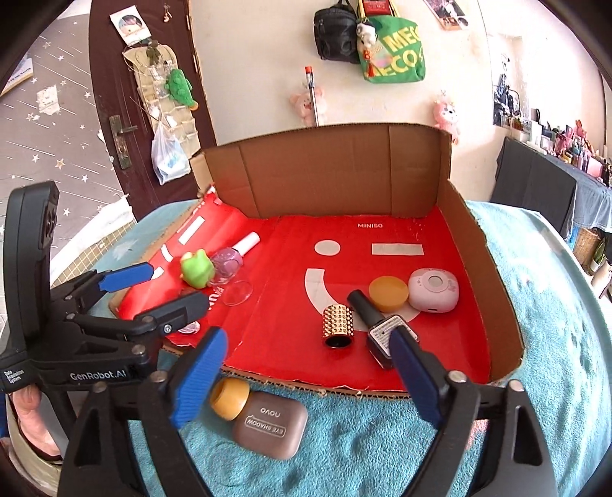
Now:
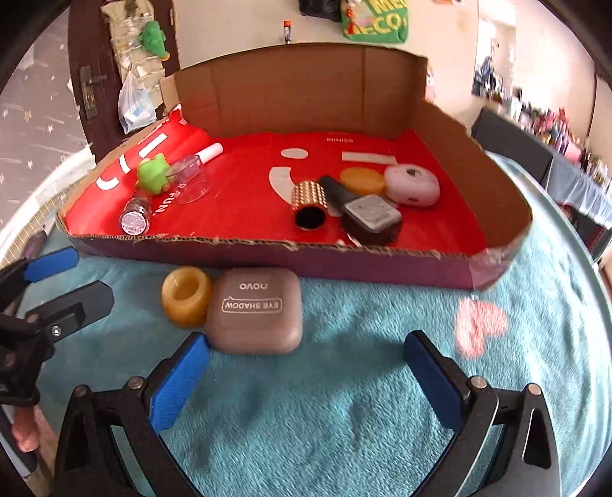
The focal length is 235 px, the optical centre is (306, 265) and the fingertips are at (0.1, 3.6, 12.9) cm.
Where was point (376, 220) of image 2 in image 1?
[393, 349]
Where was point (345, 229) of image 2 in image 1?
[369, 347]
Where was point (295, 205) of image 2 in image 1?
[326, 333]
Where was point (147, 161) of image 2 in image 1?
[189, 257]
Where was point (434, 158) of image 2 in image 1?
[456, 249]
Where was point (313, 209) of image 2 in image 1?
[341, 337]
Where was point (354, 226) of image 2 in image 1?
[376, 349]
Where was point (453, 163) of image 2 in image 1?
[472, 268]
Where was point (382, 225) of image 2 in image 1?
[397, 355]
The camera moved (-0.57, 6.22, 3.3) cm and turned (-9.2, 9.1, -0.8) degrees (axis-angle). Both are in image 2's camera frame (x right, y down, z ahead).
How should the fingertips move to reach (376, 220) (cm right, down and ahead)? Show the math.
Same point in image 1: (393, 349)
Lens distortion: too large to triangulate
Depth ≈ 14.0 cm
Right of the camera ≈ 4.3 cm
Down from the camera ≈ -2.8 cm
Offset = (right, down, depth) - fingertips = (4.3, -2.8, 14.0) - (0.1, 3.6, 12.9) = (4.2, -6.4, 1.1) cm
If I closed now, would that point be between the fingertips? no
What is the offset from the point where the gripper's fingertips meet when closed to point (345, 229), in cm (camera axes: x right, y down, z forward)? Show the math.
Same point in image 1: (369, 347)
Lens distortion: too large to triangulate
Depth ≈ 15.6 cm
Right of the camera = (x - centre x) · depth / focal length = (345 - 306) · 15.6 / 235 = 2.6 cm
Down from the camera = (y - centre y) · depth / focal length = (229 - 265) · 15.6 / 235 = -2.4 cm
Offset = (right, down, depth) - fingertips = (2.6, -2.4, 15.6) - (0.1, 3.6, 12.9) = (2.5, -6.0, 2.7) cm
If I closed now, would that point be between the fingertips? no
